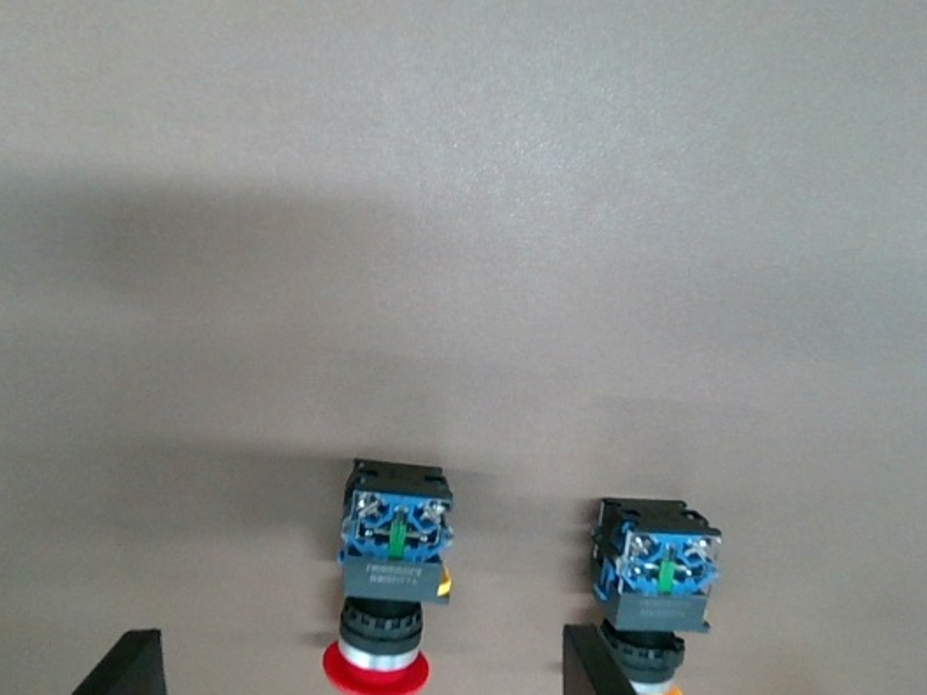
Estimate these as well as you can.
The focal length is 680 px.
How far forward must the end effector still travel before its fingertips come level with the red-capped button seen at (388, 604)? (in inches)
2.5
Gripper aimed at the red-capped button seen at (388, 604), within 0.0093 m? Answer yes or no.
No.
